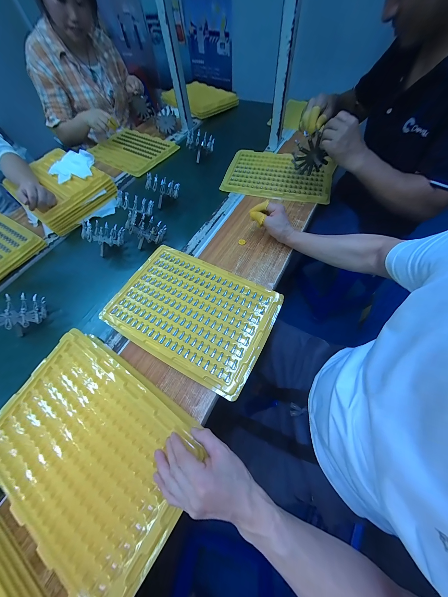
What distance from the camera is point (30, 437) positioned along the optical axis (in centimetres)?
35.9

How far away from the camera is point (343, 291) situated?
48.21 inches

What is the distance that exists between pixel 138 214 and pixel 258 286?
0.450m

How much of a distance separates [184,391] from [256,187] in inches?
27.27

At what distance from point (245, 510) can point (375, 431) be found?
0.202m

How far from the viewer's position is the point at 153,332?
0.452 m

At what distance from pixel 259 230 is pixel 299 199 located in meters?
0.201

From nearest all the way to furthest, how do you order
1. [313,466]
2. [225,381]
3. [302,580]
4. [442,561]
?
[442,561] → [302,580] → [225,381] → [313,466]

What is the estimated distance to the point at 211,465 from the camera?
260mm

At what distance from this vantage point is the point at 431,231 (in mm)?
506

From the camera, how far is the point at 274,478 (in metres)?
0.490

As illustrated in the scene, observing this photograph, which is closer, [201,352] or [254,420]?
[201,352]

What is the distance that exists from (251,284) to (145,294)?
27.0cm

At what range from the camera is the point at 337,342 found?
1288mm

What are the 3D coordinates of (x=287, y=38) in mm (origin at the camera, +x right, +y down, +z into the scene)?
(204, -841, 638)

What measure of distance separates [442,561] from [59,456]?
19.93 inches

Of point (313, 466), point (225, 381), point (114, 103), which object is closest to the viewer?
point (225, 381)

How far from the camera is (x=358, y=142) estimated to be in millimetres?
484

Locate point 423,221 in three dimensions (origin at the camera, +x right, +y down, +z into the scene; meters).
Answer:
(0.508, -0.197, 0.502)

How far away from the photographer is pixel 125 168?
838 mm

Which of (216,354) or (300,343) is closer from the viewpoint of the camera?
(216,354)

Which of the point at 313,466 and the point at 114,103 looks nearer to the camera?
the point at 313,466

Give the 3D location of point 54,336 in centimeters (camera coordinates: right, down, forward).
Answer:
(-45.7, 10.2, 53.3)
